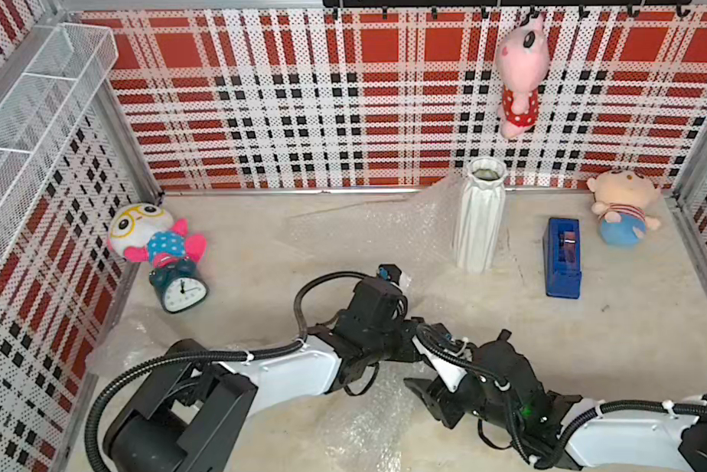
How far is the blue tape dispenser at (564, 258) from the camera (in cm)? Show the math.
Edge pixels: (564, 219), (564, 297)
Real size ≈ 15.4 cm
Size in pixels = 297 - 219 = 78 px
Focal length ≈ 560 px
Depth = focal length × real size / size in pixels = 560 × 15.4 / 78 = 110.6 cm
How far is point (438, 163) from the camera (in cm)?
125.8
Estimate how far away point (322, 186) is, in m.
1.289
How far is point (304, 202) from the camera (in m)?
1.251
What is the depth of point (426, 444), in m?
0.897
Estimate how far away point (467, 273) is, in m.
1.100
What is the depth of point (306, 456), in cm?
87.8
